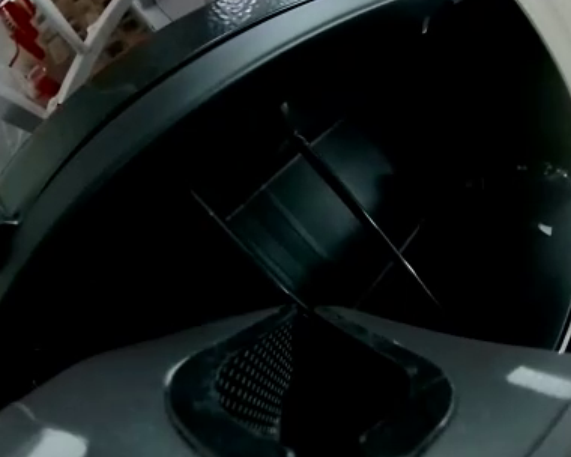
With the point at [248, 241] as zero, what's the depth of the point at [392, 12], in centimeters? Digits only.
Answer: -28.5
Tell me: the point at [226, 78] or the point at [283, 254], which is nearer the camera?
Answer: point at [226, 78]
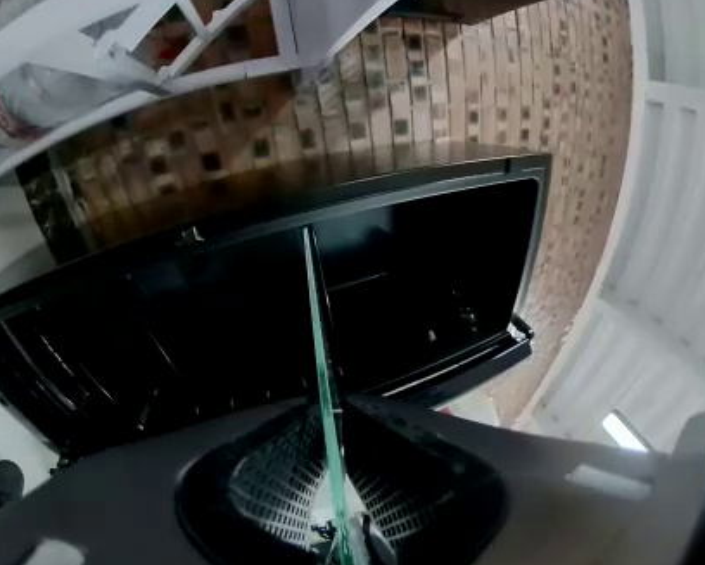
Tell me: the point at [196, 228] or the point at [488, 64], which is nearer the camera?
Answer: point at [196, 228]
